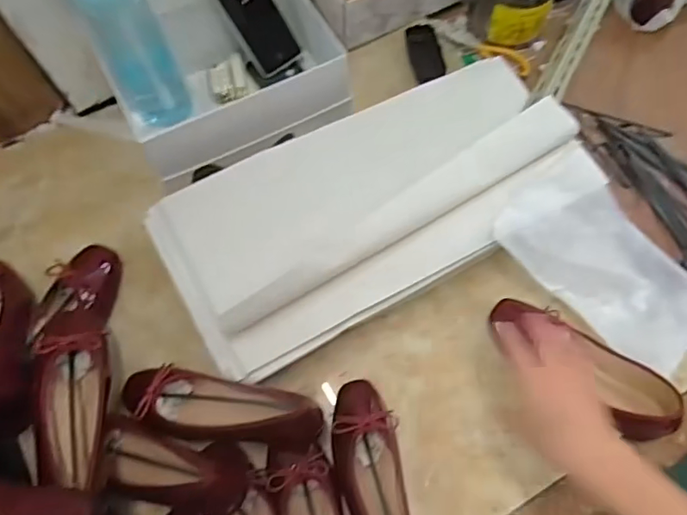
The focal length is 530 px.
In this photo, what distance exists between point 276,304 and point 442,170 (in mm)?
262

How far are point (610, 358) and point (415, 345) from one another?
0.808ft

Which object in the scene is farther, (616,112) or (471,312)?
(616,112)

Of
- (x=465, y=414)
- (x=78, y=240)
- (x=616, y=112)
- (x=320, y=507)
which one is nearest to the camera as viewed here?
(x=320, y=507)

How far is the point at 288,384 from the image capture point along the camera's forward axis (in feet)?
2.148

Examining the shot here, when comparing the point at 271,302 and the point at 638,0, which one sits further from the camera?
the point at 638,0

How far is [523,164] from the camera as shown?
0.684 meters

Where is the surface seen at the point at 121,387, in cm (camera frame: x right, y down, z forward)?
(-26.9, 16.1, 67.1)

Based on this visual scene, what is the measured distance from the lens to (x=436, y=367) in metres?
0.669

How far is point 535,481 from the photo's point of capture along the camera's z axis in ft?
2.004

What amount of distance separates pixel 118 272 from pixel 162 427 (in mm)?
243

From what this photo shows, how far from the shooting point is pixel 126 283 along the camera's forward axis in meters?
0.746

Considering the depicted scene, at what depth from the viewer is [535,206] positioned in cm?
67.7

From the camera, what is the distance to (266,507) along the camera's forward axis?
0.597 m

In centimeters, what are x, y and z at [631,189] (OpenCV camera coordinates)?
(44.3, -10.4, 78.1)

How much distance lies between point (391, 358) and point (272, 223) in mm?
227

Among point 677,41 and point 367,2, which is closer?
point 367,2

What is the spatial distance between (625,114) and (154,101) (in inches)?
29.84

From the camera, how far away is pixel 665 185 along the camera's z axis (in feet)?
2.566

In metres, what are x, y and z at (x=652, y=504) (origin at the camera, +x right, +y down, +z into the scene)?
(0.222, 0.178, 0.353)

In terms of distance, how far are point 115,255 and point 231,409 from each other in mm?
269

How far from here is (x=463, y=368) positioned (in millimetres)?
664

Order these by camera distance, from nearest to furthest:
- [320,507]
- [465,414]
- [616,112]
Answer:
[320,507] → [465,414] → [616,112]
